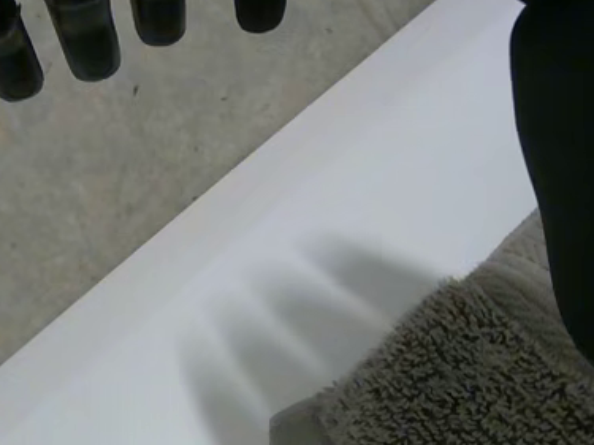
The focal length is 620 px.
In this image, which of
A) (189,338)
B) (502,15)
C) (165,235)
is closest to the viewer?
(189,338)

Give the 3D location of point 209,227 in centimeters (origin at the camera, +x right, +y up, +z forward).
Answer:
(-6.1, -0.4, 43.5)

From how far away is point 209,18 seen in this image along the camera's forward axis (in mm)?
508

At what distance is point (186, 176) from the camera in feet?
1.724

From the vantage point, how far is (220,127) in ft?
1.731

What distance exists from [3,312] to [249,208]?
0.240 m

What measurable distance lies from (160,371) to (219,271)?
0.078m

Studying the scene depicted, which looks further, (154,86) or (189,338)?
(154,86)

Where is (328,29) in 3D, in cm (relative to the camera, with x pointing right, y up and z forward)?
(2.7, 16.4, 54.2)

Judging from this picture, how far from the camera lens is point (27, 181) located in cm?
48.6

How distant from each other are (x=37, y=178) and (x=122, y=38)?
128mm

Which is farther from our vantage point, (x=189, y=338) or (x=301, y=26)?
(x=301, y=26)

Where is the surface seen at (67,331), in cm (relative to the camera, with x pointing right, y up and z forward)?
(-17.1, -8.1, 45.3)

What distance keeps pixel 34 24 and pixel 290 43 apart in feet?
0.662

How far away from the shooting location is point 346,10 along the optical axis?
1.785ft

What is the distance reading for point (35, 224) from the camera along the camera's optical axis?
494 mm

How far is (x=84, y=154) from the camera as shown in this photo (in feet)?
1.630

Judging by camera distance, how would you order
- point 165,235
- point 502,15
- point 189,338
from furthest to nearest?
point 165,235 → point 502,15 → point 189,338

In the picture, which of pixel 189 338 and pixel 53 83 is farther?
pixel 53 83

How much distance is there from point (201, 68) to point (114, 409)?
0.312 metres

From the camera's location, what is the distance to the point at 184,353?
287mm

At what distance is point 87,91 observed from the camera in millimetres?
488

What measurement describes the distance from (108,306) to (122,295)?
0.013 m
